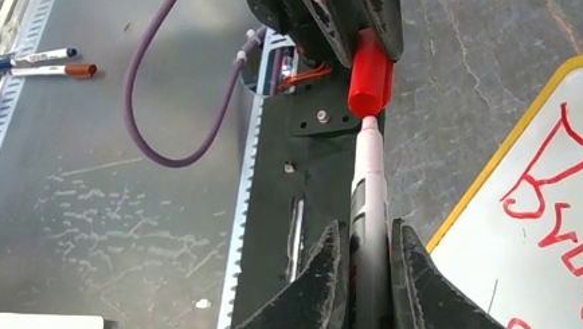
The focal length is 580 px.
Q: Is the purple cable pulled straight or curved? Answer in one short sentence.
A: The purple cable is curved into a loop.
Q: Camera-to-cap located at (370, 81) range? [cm]
A: 18.7
Q: Please report the distance between the lens and the point at (434, 104). [cm]
A: 47.4
Q: What's the camera depth reading for the marker pen located at (370, 172)? [cm]
A: 16.1
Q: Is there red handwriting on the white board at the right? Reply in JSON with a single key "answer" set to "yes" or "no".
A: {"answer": "yes"}
Q: Say the depth of the point at (550, 23). [cm]
A: 45.3
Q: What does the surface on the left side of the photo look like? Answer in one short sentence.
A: It is a grey, scuffed, metallic-looking surface with pale marks on it.
